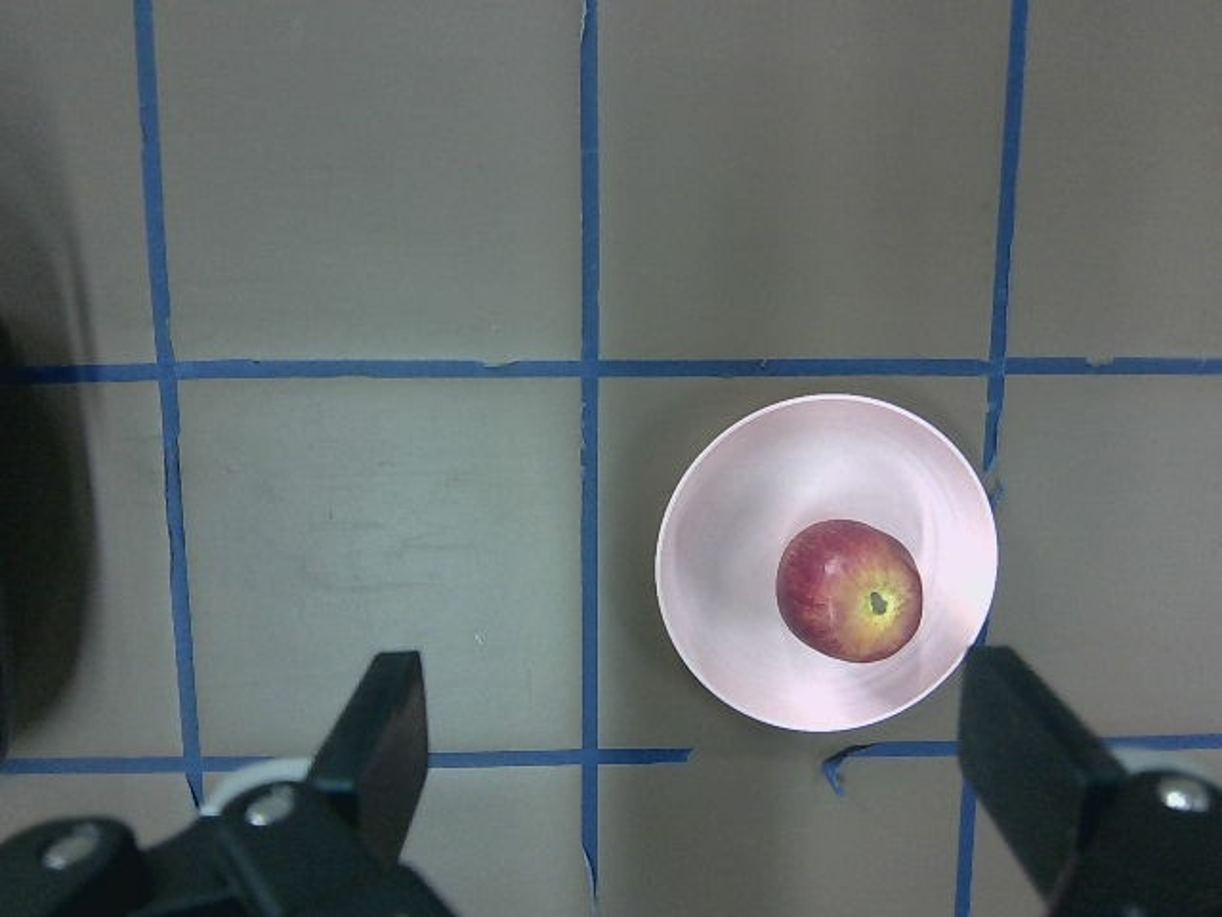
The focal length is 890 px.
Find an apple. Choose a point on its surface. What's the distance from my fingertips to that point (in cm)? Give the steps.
Where the fingertips would meet: at (690, 672), depth ≈ 15.9 cm
Apple: at (846, 577), depth ≈ 46.5 cm
Forward = object depth - fingertip depth = 46.5 - 15.9 = 30.6 cm
Right of the fingertips ≈ 10.3 cm
Down from the fingertips ≈ 2.5 cm
Straight-line distance = √(forward² + right² + down²) = √(30.6² + 10.3² + 2.5²) = 32.4 cm
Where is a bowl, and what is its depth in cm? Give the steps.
Position in the image: (808, 459)
Edges: (705, 684), (949, 439)
Apparent span = √((949 - 705)² + (684 - 439)²) = 346 px
Actual span ≈ 19.5 cm
Distance from the camera = focal length × actual span / apparent span = 890 × 19.5 / 346 = 50.2 cm
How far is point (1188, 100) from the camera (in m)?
0.508
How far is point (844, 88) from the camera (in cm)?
49.7
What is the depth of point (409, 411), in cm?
51.0
